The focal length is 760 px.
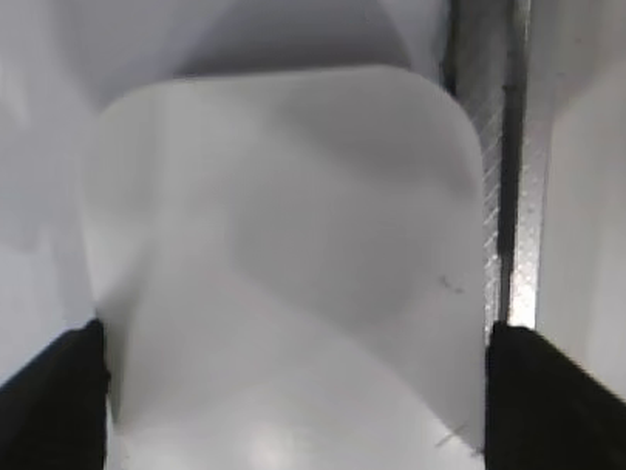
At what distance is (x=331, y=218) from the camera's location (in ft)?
0.366

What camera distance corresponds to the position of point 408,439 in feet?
0.409

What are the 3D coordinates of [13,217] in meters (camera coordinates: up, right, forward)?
(0.003, -0.059, 0.148)

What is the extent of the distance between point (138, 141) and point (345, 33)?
0.044 meters

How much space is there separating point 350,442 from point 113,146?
6.1 centimetres

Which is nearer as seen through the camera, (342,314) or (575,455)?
(575,455)

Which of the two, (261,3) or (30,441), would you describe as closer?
(30,441)

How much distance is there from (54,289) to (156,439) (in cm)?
4.5

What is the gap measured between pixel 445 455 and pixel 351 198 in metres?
0.047

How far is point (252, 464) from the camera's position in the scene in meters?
0.128

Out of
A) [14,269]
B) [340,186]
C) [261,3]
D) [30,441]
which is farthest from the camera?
[14,269]

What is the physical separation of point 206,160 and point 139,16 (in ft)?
0.124

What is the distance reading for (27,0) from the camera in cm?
13.1

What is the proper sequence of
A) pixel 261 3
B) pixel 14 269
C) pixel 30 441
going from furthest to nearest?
pixel 14 269, pixel 261 3, pixel 30 441

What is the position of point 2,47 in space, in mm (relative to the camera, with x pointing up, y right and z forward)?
(33, -55, 134)

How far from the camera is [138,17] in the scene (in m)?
0.132

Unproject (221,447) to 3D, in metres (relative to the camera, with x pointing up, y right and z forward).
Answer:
(-0.035, -0.015, 0.126)

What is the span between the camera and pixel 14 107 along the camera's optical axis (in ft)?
0.455

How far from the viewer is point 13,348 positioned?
16.0 centimetres

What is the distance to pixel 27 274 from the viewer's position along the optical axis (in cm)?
15.3

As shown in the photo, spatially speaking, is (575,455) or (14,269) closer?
(575,455)

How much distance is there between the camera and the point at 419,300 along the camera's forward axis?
11.6cm

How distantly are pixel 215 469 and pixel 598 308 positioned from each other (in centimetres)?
8.5
